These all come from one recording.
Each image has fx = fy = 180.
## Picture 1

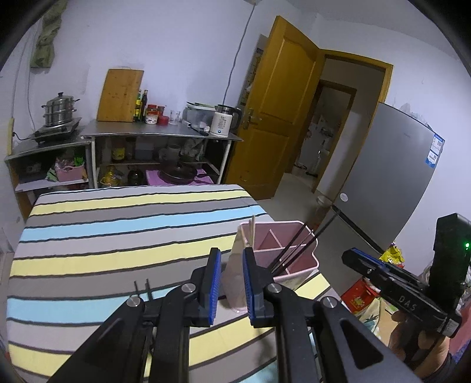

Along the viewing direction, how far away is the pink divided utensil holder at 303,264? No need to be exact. I'd say 33 centimetres.
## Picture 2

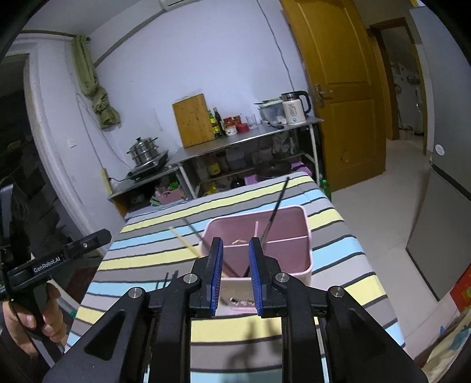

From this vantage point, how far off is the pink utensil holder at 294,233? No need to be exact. It's roughly 27 centimetres from the lens.
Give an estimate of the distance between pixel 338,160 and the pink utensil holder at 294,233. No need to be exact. The distance is about 145 centimetres.
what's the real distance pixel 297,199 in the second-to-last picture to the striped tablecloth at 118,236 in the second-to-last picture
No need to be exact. Straight line: 251 centimetres.
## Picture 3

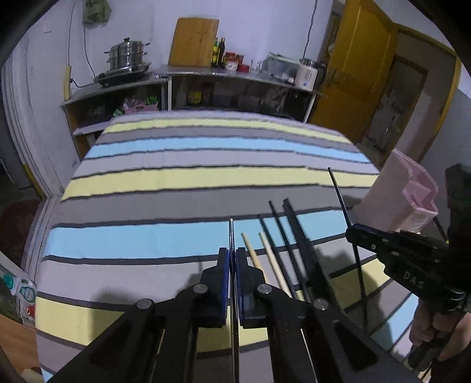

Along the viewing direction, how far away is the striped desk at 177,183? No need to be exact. Roughly 26 centimetres.
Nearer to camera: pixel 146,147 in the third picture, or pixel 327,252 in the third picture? Pixel 327,252 in the third picture.
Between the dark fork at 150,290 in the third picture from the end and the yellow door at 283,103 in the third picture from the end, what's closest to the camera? the dark fork
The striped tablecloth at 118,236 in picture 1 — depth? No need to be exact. Roughly 35 centimetres from the viewpoint.
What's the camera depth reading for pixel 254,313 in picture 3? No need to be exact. That's 7 centimetres.
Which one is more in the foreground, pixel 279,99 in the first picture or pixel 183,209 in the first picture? Pixel 183,209 in the first picture, by the look of it.
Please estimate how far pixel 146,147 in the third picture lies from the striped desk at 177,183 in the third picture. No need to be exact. roughly 12 centimetres
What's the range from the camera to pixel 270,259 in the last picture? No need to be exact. The camera is 20 centimetres from pixel 270,259 in the last picture.
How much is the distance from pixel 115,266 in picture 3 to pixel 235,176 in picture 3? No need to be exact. Looks like 21 centimetres.
